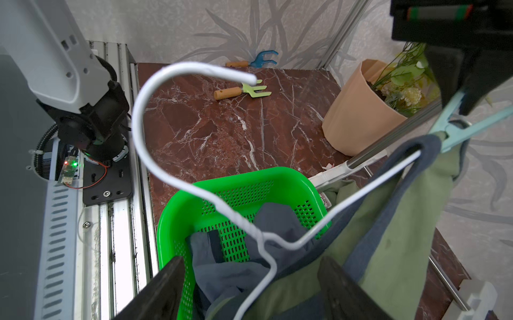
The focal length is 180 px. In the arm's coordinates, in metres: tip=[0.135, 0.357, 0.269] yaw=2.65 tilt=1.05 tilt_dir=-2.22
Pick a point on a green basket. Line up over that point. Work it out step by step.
Green basket: pixel (278, 184)
Going straight down, the gripper lands at: (214, 276)
Error right in the image ≈ 0.106 m
Error up in the image ≈ 0.144 m
Image right, in the arm's axes = (cos(yaw), sin(yaw)) = (cos(2.65), sin(2.65)) = (-0.882, 0.472)
Image up, in the arm's axes = (-sin(yaw), cos(yaw)) = (-0.472, -0.882)
Move = error right * image right + error up * image up = 0.106 * (-0.882, 0.472) + 0.144 * (-0.472, -0.882) = (-0.161, -0.077) m
Target = tip + move = (0.135, 0.357) + (-0.161, -0.077) = (-0.026, 0.280) m
Length of the move = sqrt((-0.161)^2 + (-0.077)^2) = 0.178 m
Already lined up (within 0.02 m)? 0.178 >= 0.02, so no
